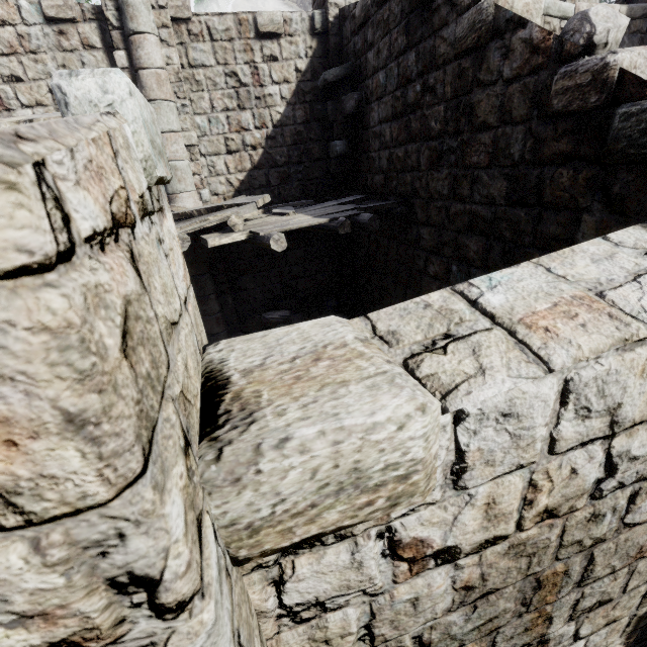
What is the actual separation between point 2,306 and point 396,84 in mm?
7536

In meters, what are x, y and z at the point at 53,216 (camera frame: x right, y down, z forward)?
(-0.34, -0.13, 0.40)

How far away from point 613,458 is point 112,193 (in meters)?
2.22

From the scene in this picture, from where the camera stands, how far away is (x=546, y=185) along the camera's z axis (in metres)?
3.77

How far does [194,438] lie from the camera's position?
896 millimetres

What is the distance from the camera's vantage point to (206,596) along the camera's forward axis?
67cm

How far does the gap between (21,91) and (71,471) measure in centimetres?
1067

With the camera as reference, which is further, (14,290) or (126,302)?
(126,302)

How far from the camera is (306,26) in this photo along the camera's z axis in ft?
26.6

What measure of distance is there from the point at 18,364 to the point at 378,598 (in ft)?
5.61

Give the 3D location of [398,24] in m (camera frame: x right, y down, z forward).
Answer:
(1.33, -5.28, 5.72)

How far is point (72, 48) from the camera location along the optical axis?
7.12 meters

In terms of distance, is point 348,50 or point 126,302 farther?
point 348,50

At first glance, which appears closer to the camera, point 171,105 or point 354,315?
point 171,105

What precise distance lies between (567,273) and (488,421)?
941mm

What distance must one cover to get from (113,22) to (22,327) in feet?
33.3

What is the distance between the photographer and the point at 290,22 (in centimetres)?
799

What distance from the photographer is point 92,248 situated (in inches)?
19.6

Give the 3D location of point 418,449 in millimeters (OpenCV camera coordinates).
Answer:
(294, 392, 1008)

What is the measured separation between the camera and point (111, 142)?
29.2 inches

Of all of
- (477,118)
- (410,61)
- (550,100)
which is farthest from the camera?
(410,61)

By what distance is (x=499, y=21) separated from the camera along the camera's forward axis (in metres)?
3.90

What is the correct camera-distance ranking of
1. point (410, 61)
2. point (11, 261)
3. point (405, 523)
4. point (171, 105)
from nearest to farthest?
point (11, 261)
point (405, 523)
point (410, 61)
point (171, 105)
